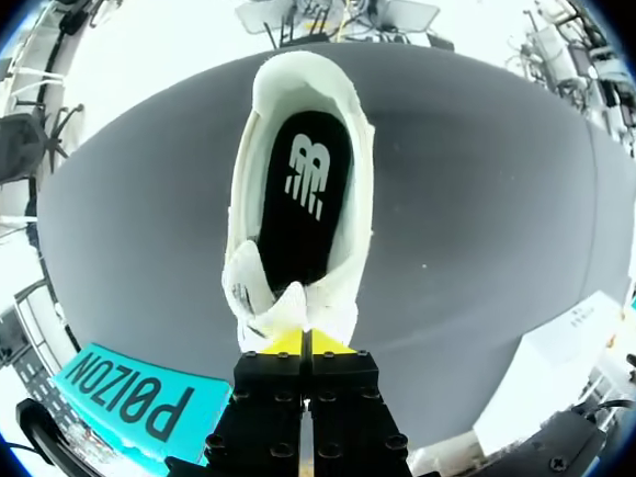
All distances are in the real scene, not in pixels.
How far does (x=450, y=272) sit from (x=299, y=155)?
19.1 cm

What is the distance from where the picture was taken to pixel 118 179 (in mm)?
206

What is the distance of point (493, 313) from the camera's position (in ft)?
0.75

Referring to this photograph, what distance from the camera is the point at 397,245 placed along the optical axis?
21.3 centimetres

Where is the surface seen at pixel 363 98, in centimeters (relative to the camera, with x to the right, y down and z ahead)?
(4.3, -12.9, 18.2)

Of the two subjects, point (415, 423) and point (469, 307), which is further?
point (415, 423)

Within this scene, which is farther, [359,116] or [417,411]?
[417,411]

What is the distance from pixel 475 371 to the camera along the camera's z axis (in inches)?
10.04

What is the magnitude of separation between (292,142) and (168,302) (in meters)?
0.24

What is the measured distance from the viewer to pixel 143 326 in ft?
0.84

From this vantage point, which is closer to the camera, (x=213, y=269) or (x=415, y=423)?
(x=213, y=269)

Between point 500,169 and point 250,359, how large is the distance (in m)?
0.28

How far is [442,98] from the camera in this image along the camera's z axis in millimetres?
176

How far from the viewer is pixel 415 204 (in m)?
0.20

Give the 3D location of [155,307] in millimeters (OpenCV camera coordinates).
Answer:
(-218, 93, 246)

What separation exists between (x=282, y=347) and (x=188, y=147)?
0.694ft

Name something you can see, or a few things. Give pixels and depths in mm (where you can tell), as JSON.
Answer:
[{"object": "dark insole", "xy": [306, 207], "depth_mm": 167}, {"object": "tongue", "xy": [284, 303]}]

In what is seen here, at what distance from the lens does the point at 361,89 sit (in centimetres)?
18.0
